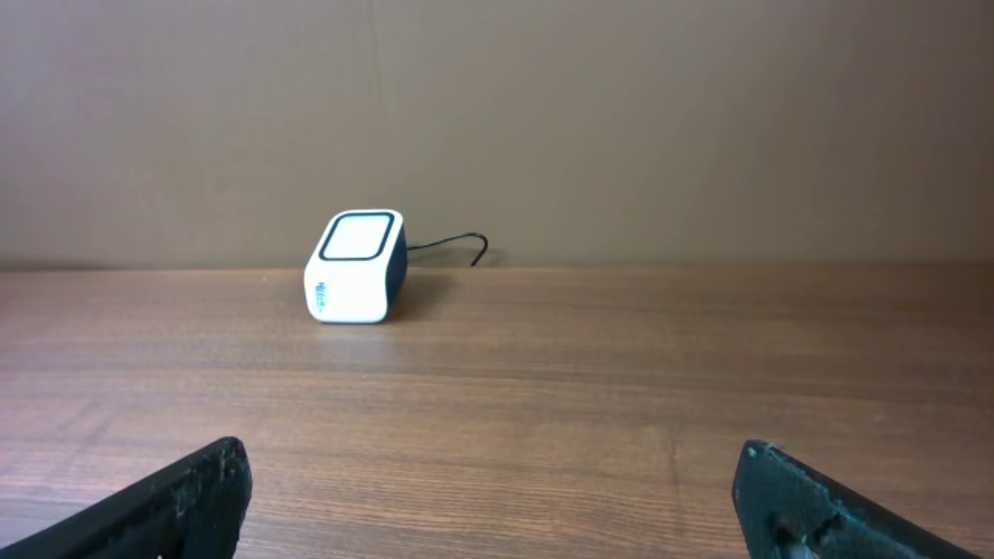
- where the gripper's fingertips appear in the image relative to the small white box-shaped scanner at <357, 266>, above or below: Below.
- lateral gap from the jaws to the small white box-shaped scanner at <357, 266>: Left 14.0 centimetres.
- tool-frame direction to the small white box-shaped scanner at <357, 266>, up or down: Down.
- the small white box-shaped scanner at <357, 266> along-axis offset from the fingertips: 40.0 centimetres.
